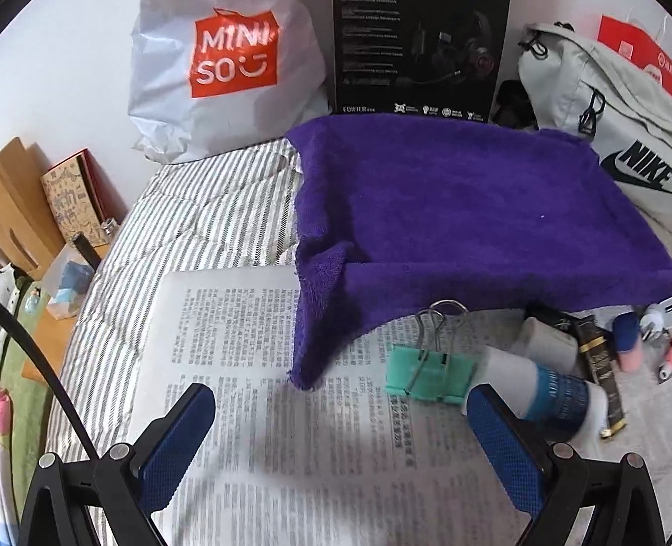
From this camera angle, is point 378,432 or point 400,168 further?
point 400,168

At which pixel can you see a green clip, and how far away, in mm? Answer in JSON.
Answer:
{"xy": [428, 371], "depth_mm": 133}

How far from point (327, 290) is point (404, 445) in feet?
0.274

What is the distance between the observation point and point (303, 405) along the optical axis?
0.140m

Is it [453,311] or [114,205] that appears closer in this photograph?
[453,311]

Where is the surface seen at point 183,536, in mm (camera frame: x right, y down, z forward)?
(-78, 127, 91)

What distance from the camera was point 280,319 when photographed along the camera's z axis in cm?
17.2

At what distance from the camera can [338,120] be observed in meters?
0.272

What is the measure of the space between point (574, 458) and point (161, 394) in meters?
0.190

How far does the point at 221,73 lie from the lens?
225mm

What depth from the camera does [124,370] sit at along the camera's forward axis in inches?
6.05

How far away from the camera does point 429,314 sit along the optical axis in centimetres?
17.0

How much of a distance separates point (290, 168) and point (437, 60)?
22.7 centimetres

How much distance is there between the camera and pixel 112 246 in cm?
23.5

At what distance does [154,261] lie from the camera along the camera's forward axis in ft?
0.708

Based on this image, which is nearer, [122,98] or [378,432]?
[378,432]

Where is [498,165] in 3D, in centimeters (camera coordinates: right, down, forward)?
(17.0, -11.8, 27.4)

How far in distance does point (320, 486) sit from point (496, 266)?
14.1 cm
